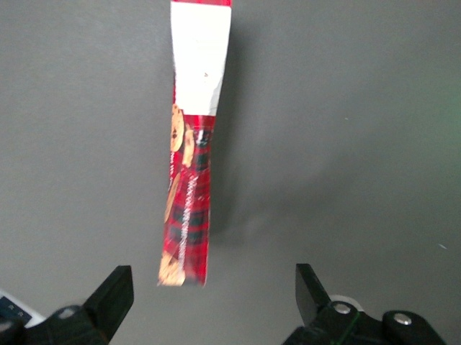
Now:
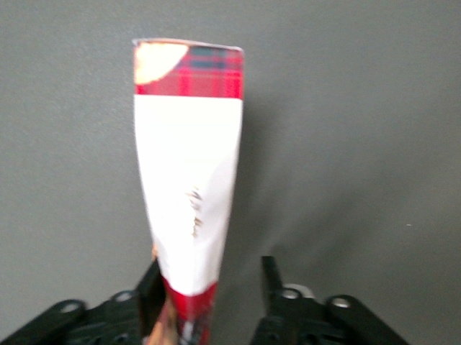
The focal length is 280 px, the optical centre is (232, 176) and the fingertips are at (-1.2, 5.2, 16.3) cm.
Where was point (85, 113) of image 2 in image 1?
[122, 31]
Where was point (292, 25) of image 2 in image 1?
out of view
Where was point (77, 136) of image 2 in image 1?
[116, 48]
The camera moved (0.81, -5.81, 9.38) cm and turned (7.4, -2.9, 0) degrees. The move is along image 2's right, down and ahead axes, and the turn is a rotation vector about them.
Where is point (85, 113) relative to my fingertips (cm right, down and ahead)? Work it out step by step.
Same point in image 1: (122, 31)
Lens distortion: small
Corrected for the turn = (122, 31) rotated by (-7.4, 2.9, 0) degrees = (144, 76)
Parallax in x = 144 - 85 = 59 px
Pixels from centre = 144 - 232 = -88 px
Depth = (focal length · move right - pixels from centre · move ahead) / parallax = (280 · 0.81 - (-88) · 9.38) / 59 = (226.8 - (-825.44)) / 59 = 1052.24 / 59 = 17.8 cm
Right of the camera = (x - centre x) · depth / focal length = (85 - 232) · 17.8 / 280 = -9.3 cm
Down from the camera = (y - centre y) · depth / focal length = (113 - 176) · 17.8 / 280 = -4.0 cm
Offset = (right, down, depth) - fingertips = (-9.3, -4.0, 17.8) - (-1.2, 5.2, 16.3) = (-8.1, -9.2, 1.5) cm
If I closed now, would that point be between the fingertips? no
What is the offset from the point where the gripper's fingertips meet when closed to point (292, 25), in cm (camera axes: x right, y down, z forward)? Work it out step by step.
Same point in image 1: out of view, so can't triangulate
Depth by eye ≈ 17.7 cm
Right of the camera = (x - centre x) · depth / focal length = (292 - 232) · 17.7 / 280 = 3.8 cm
Down from the camera = (y - centre y) · depth / focal length = (25 - 176) · 17.7 / 280 = -9.5 cm
Offset = (right, down, depth) - fingertips = (3.8, -9.5, 17.7) - (-1.2, 5.2, 16.3) = (5.0, -14.7, 1.4) cm
If I closed now, would that point be between the fingertips? no
